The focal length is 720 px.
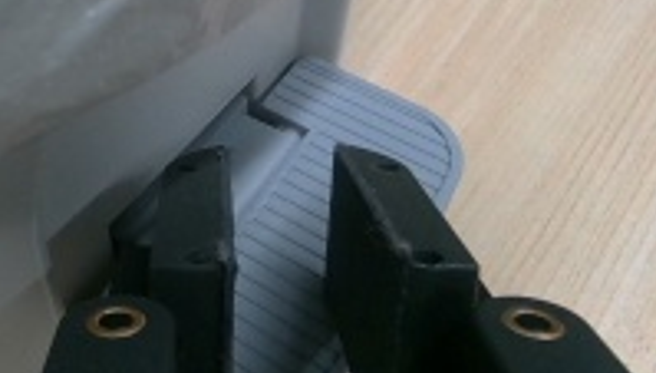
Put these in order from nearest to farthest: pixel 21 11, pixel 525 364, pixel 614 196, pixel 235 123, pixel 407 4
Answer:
pixel 21 11 < pixel 525 364 < pixel 235 123 < pixel 614 196 < pixel 407 4

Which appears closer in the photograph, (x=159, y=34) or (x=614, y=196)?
(x=159, y=34)

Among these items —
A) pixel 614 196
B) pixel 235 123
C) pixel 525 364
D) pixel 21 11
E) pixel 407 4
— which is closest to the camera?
pixel 21 11

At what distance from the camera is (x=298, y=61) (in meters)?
0.13

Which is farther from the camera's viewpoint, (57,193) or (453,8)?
(453,8)

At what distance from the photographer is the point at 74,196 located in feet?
0.24

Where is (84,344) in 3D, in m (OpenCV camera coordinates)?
(-0.023, 0.015, 0.064)

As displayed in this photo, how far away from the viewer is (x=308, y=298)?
0.327 ft

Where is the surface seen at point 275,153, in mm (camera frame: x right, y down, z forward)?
(-9, -5, 114)

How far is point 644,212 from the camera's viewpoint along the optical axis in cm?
16.1

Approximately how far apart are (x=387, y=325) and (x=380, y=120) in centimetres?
5.5

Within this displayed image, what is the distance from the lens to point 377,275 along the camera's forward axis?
81mm

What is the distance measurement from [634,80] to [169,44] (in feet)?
0.51

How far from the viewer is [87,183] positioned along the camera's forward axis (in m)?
0.08

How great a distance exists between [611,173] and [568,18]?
0.05 metres

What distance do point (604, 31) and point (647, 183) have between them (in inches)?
2.03

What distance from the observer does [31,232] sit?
0.212ft

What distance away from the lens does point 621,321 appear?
14.4 cm

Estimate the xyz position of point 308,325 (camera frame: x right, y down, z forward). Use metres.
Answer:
(-0.003, 0.019, 0.098)

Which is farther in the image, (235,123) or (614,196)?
(614,196)

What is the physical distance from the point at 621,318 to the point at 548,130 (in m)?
0.05

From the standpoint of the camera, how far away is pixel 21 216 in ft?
0.20

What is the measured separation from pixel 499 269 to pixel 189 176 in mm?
78
